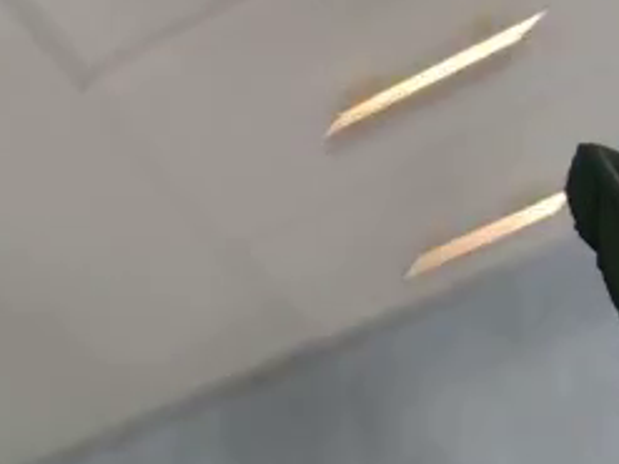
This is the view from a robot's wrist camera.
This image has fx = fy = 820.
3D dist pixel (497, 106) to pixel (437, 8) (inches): 4.3
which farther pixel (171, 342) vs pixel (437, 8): pixel (171, 342)
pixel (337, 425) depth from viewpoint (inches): 36.6
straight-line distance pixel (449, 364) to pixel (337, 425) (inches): 5.5
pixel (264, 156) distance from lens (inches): 22.8
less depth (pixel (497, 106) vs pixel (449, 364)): pixel (497, 106)
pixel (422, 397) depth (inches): 35.9
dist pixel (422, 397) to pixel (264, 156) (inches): 17.0
